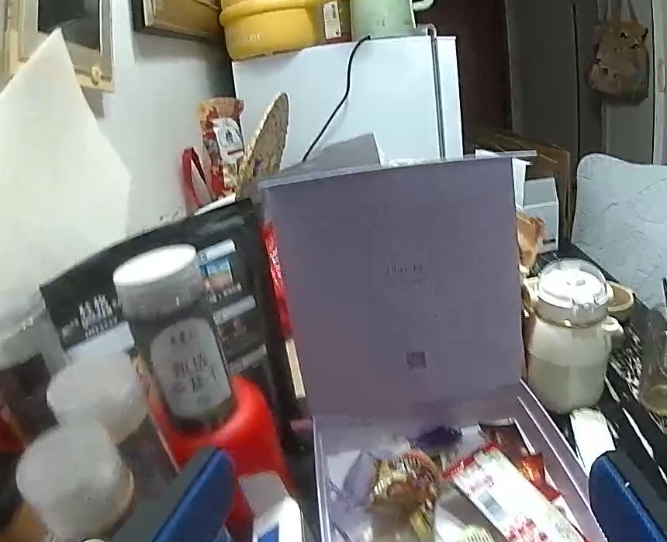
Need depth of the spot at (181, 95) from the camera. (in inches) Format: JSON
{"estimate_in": 35.3}
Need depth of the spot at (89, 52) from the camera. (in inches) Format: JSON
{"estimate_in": 19.6}
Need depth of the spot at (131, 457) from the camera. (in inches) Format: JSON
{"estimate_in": 9.3}
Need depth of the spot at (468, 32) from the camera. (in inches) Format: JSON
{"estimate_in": 135.3}
